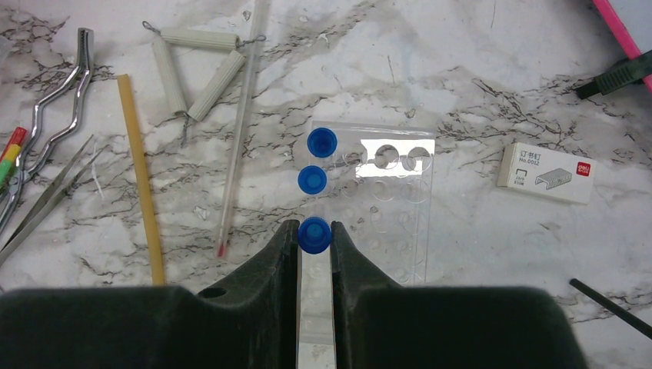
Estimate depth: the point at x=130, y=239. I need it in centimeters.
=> 23.5 centimeters.
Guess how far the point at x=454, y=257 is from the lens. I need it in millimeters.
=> 231 millimeters.
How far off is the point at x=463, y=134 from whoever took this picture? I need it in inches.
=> 9.2 inches.
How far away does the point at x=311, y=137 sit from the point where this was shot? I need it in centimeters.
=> 14.6 centimeters.
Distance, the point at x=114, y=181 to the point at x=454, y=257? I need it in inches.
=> 9.7 inches.
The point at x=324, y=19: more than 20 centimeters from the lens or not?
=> Yes.
